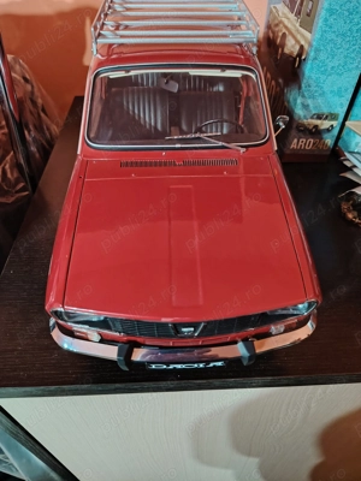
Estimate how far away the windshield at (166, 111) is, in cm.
31.0
